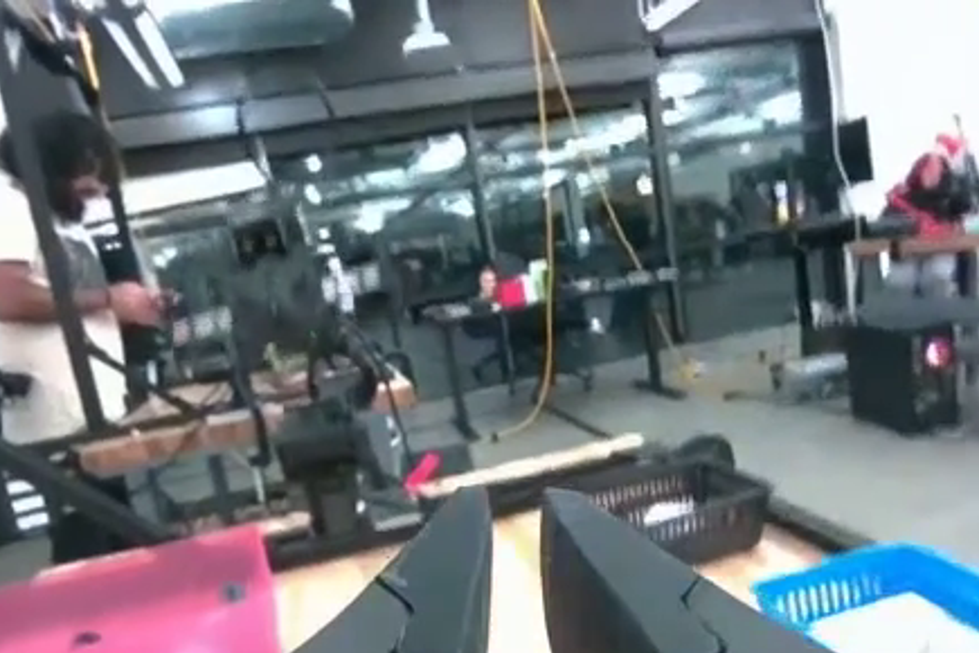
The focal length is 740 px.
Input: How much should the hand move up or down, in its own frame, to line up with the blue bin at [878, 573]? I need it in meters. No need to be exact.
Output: 0.19 m down
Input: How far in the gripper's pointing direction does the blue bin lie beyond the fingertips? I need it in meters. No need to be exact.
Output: approx. 0.28 m
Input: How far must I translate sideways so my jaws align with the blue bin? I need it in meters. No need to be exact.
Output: 0.24 m to the right
